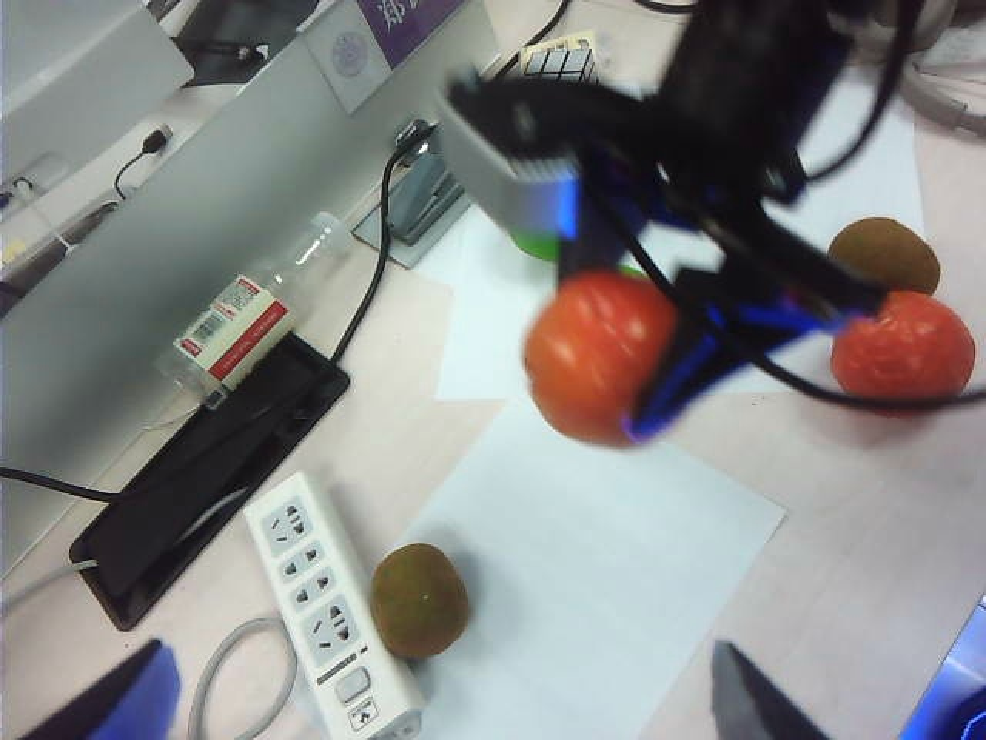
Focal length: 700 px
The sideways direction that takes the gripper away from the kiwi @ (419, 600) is right.
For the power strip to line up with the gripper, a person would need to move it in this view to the right.
